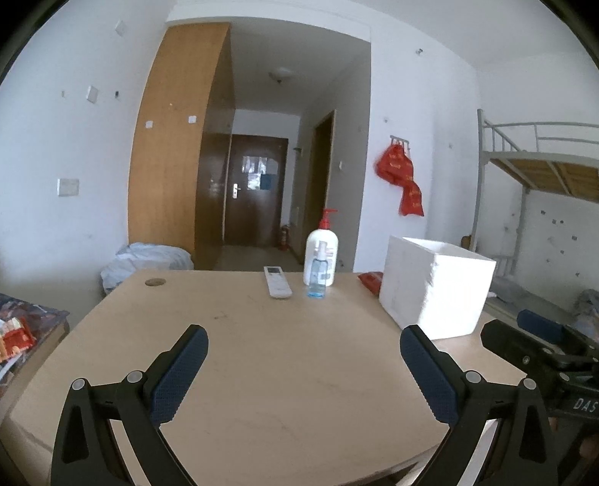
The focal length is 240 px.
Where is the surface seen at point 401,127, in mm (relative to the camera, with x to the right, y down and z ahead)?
(858, -1000, 1702)

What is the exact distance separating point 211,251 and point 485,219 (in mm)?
3106

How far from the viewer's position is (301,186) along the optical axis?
3540mm

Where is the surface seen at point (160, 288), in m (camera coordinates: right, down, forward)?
(-0.327, 0.101, 0.472)

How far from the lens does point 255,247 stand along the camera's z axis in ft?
13.514

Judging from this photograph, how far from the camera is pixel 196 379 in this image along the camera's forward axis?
23.3 centimetres

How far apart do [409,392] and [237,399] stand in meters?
0.214

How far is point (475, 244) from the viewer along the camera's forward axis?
1.347m

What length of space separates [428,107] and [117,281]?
111.16 inches

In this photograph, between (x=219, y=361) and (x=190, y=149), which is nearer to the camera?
(x=219, y=361)

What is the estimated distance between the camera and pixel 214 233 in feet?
9.182

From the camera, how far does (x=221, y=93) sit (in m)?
1.896

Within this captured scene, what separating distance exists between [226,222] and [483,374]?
4129 millimetres

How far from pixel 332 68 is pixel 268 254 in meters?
2.835

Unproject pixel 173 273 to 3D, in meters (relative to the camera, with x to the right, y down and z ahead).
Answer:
(-0.348, 0.078, 0.575)

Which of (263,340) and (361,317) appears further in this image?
(361,317)

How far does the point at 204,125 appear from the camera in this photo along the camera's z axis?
4.909 ft

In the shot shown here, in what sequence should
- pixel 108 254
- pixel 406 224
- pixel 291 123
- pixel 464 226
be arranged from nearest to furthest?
pixel 108 254 → pixel 406 224 → pixel 464 226 → pixel 291 123

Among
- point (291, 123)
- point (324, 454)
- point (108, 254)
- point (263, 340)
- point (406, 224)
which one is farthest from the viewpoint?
point (291, 123)

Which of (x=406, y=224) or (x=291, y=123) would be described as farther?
(x=291, y=123)

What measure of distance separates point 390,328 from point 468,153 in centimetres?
250.9

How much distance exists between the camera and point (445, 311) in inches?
13.31

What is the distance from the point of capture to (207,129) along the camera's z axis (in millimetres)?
1652
